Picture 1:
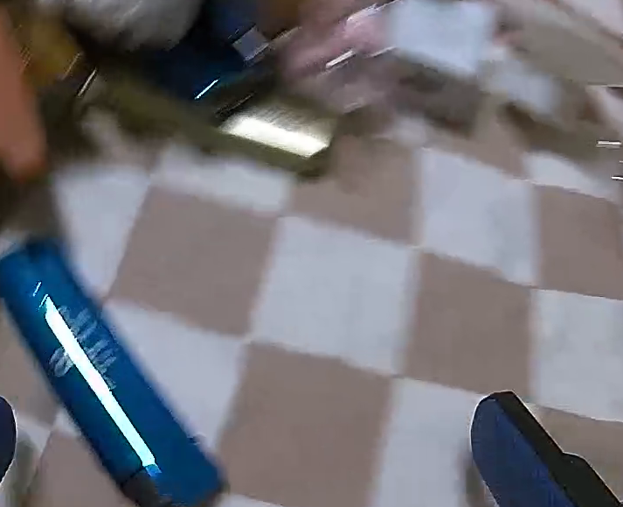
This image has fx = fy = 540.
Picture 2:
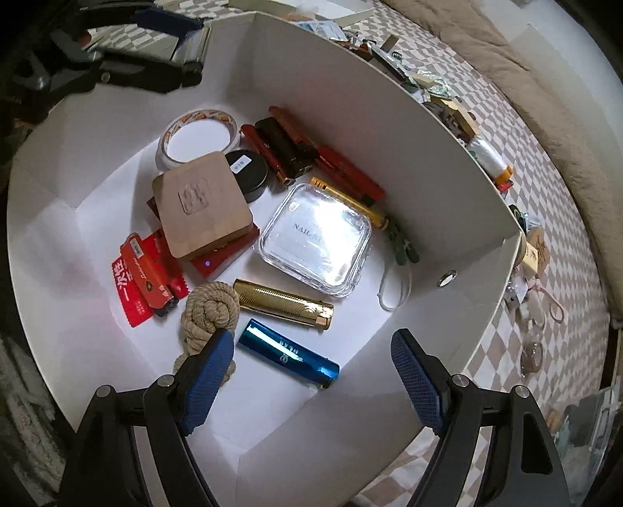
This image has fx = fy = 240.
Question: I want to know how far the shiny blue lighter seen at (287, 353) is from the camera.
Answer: ~6.8 in

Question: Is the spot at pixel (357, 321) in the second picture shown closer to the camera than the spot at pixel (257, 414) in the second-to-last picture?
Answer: No

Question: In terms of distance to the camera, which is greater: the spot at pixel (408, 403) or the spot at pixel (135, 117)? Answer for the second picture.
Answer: The spot at pixel (135, 117)

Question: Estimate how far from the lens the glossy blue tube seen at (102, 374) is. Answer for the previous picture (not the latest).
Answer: ~4.4 in

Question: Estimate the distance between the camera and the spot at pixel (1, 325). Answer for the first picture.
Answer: ~4.9 in

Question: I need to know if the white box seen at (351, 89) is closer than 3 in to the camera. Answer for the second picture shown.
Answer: No

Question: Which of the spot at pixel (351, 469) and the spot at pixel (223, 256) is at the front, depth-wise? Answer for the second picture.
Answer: The spot at pixel (351, 469)

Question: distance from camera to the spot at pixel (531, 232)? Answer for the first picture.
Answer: ~6.3 in

